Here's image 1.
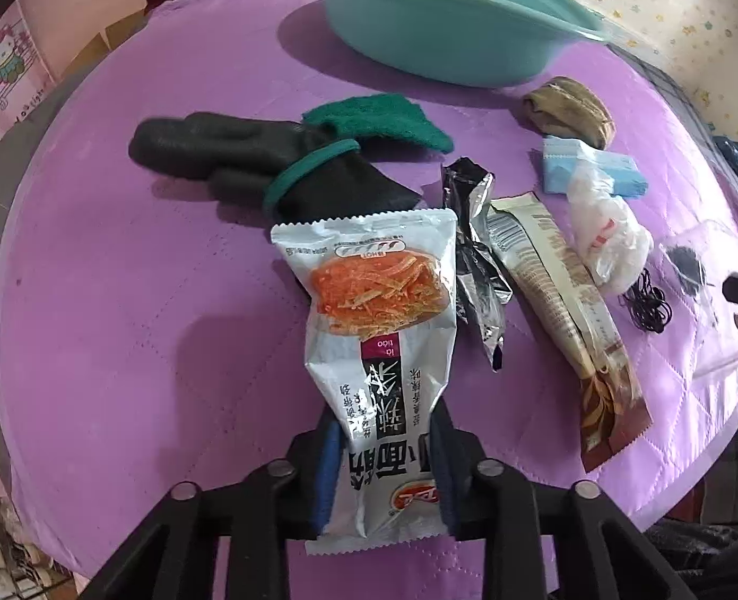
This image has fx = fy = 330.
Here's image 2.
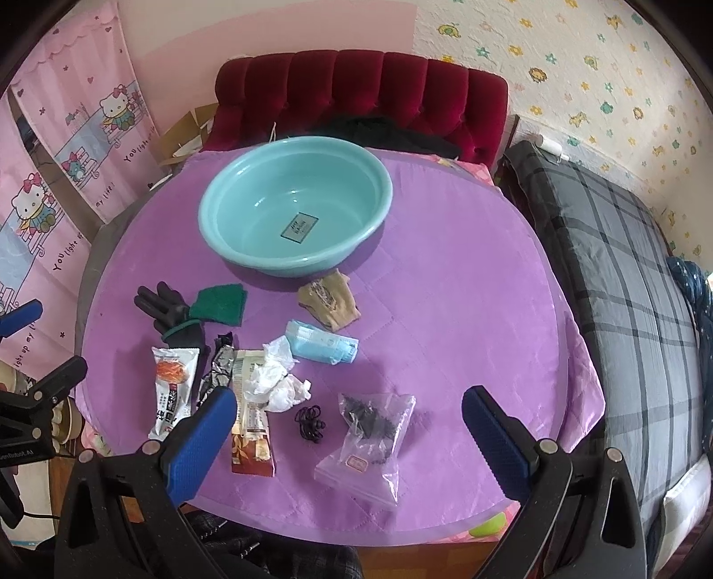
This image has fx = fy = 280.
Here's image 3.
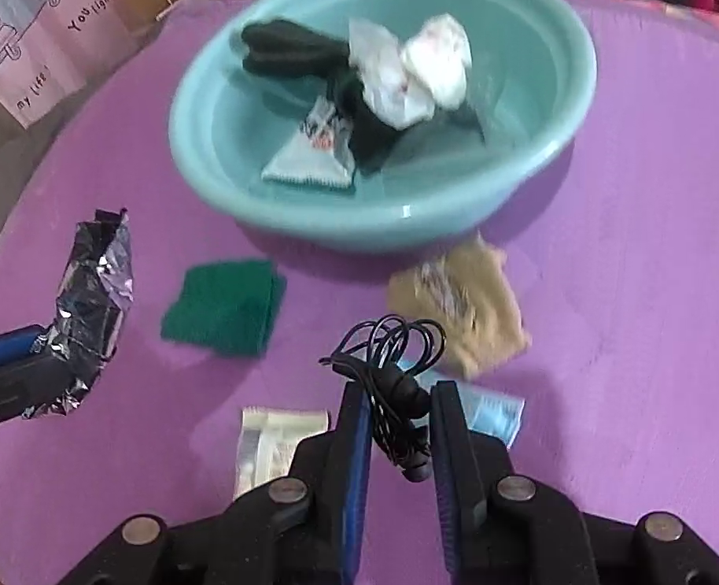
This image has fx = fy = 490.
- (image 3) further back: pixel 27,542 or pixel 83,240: Pixel 27,542
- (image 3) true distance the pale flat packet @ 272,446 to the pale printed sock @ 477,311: 13.5 cm
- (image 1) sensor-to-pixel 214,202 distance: 15.6 cm
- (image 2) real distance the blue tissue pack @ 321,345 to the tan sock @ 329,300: 5.6 cm
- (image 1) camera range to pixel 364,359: 10.4 cm
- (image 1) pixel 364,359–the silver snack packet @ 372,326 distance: 1.1 cm
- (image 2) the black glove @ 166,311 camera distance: 32.2 cm
